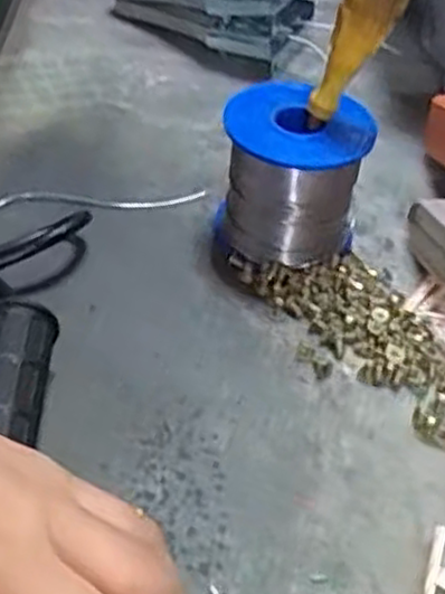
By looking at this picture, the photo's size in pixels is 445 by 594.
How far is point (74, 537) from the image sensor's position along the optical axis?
0.615 ft

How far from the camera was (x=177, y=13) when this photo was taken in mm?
505

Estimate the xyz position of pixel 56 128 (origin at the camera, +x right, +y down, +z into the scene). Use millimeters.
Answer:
(-90, -91, 435)

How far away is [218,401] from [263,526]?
5.4 centimetres

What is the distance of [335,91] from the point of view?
332 millimetres

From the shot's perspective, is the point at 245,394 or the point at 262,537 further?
the point at 245,394

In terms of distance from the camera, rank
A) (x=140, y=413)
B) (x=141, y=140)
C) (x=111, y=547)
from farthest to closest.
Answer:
(x=141, y=140) > (x=140, y=413) > (x=111, y=547)

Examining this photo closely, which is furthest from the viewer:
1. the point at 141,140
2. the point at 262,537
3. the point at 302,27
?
the point at 302,27

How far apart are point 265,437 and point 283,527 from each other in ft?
0.118

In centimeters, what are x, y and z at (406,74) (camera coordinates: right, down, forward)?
(11.9, -14.4, 51.3)

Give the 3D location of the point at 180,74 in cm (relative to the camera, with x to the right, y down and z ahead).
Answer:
(-2.6, -13.5, 48.5)

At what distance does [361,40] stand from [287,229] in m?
0.087

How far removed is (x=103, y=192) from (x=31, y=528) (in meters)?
0.231

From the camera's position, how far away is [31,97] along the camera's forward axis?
0.458 m

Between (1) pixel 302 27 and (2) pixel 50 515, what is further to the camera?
(1) pixel 302 27

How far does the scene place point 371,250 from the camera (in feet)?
1.260

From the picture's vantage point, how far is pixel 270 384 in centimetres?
32.3

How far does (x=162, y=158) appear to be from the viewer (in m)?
0.423

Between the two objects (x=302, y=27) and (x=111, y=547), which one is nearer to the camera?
(x=111, y=547)

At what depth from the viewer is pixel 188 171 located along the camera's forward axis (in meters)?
0.417

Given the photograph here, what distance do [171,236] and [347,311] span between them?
0.092 metres

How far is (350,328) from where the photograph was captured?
1.118ft

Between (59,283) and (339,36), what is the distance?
6.12 inches
